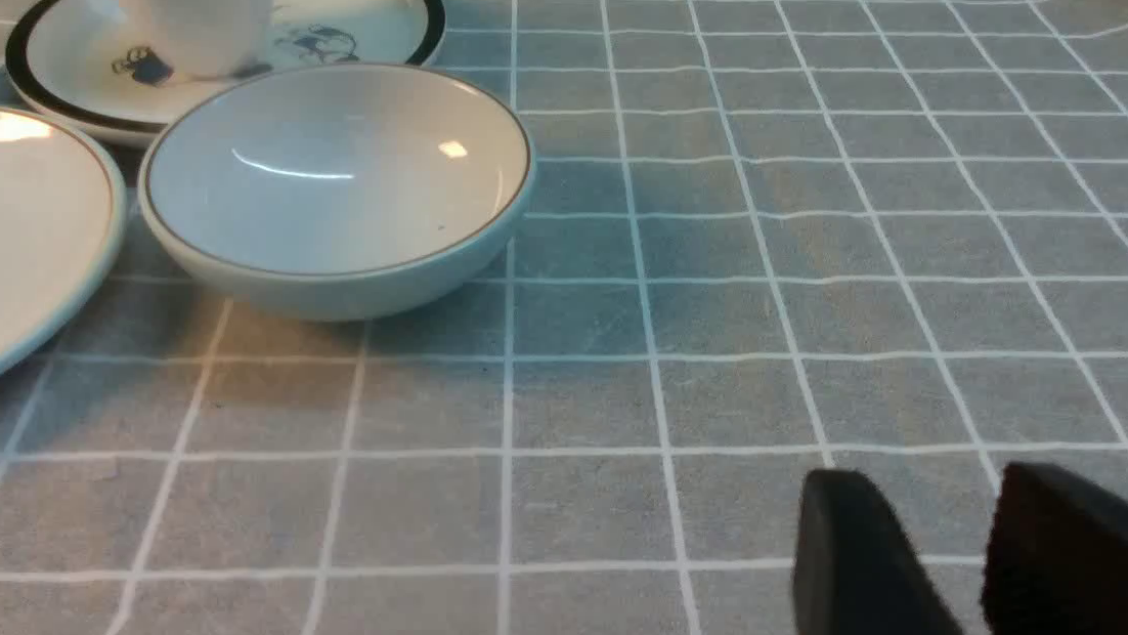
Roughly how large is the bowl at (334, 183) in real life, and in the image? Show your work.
Physical size ≈ 12.5 cm
Edges: (138, 192), (530, 192)
Size in pixels = 530 − 138 = 392 px
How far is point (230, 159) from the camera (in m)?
0.340
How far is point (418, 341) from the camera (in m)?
0.319
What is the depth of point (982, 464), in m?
0.291
